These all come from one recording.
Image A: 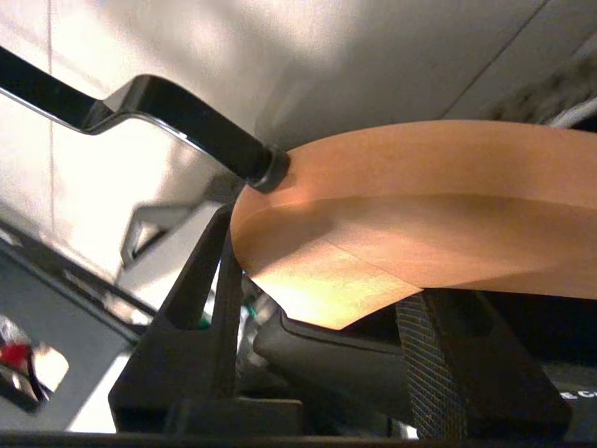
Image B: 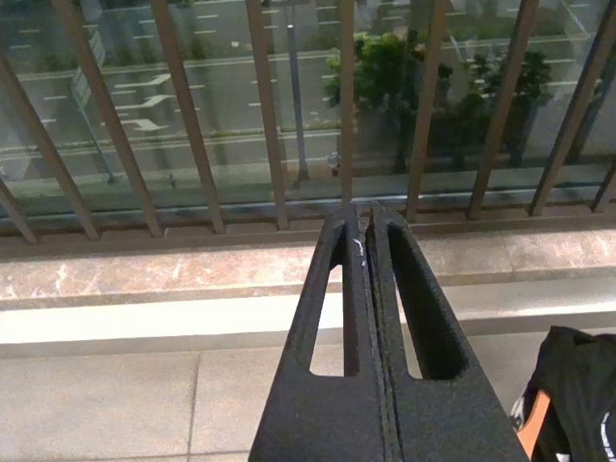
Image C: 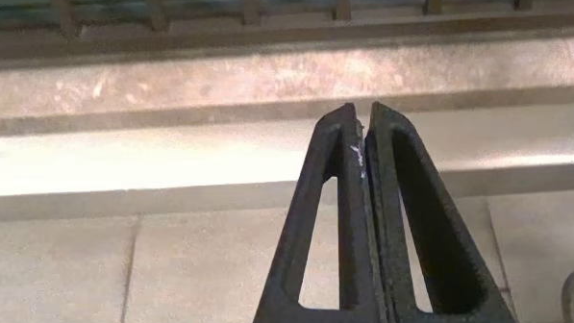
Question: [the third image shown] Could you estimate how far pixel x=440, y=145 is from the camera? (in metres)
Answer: 0.951m

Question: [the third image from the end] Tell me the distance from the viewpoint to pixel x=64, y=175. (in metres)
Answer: 1.034m

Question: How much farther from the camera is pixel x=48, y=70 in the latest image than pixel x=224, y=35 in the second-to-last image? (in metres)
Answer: 0.138m

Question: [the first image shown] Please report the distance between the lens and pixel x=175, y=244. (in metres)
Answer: 0.544m

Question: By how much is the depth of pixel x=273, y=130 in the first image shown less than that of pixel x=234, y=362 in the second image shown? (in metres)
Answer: 0.491m

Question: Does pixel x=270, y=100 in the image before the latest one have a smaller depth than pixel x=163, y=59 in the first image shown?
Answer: no

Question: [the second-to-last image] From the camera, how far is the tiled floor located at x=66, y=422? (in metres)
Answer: 1.139m

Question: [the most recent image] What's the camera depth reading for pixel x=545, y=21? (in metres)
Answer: 0.833m

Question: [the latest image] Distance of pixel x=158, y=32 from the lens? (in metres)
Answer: 0.844m

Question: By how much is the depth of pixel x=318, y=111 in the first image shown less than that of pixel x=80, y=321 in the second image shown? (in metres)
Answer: 0.509m

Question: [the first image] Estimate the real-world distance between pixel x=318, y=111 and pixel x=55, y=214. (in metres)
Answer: 0.935m

